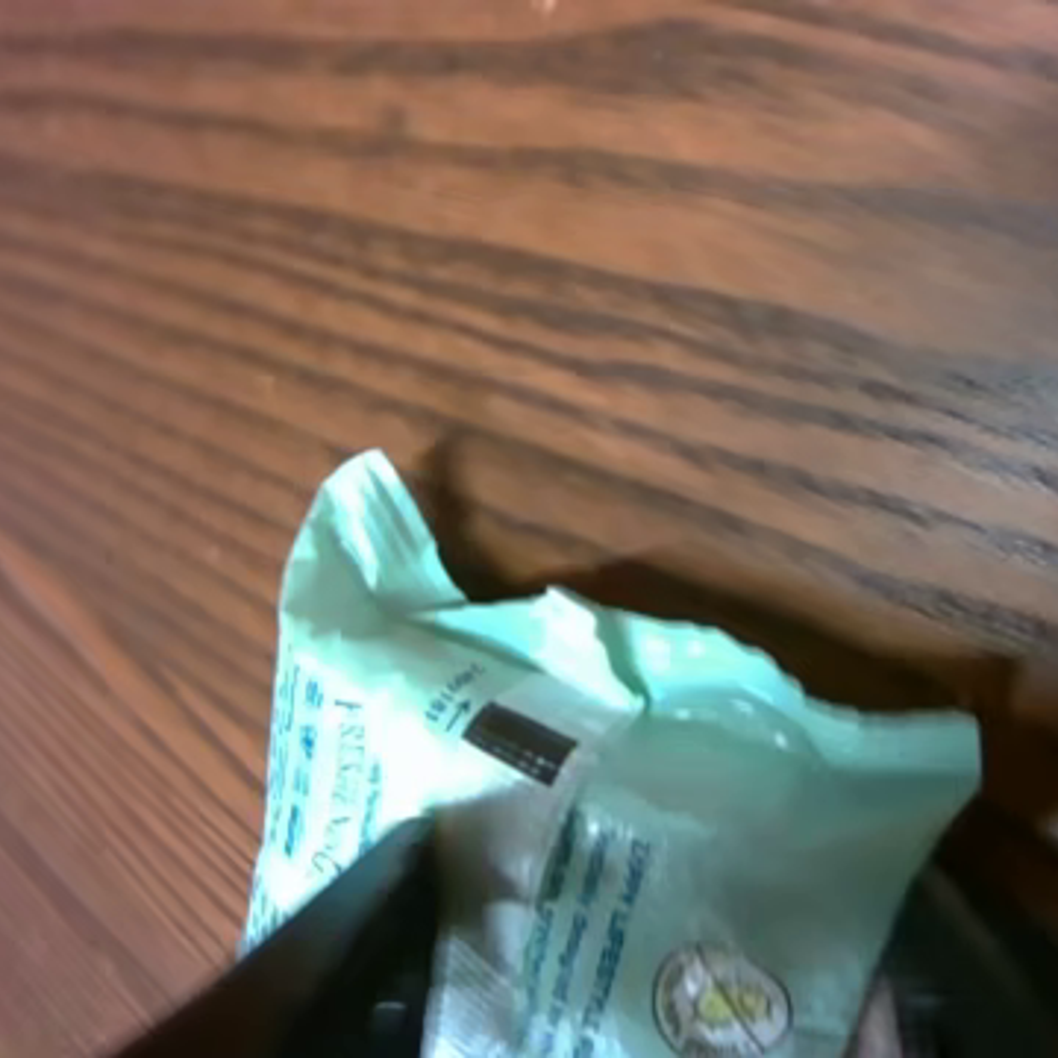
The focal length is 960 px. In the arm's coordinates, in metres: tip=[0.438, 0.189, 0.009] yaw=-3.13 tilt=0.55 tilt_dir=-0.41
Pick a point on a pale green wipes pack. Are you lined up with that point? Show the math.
Pale green wipes pack: pixel (692, 818)
Spot straight below the gripper: (659, 874)
Offset right in the image: about 0.007 m
Offset up in the image: about 0.010 m
Image right, in the arm's axes = (cos(yaw), sin(yaw)) = (cos(-3.13), sin(-3.13)) = (-1.000, -0.012)
Image up, in the arm's axes = (-sin(yaw), cos(yaw)) = (0.012, -1.000)
Move = offset right * image right + offset up * image up = 0.007 * (-1.000, -0.012) + 0.010 * (0.012, -1.000) = (-0.007, -0.010) m
New position = tip + move = (0.438, 0.189) + (-0.007, -0.010) = (0.431, 0.179) m
Distance to move = sqrt((-0.007)^2 + (-0.010)^2) = 0.012 m
Lined up (within 0.02 m)? 0.012 < 0.02, so yes
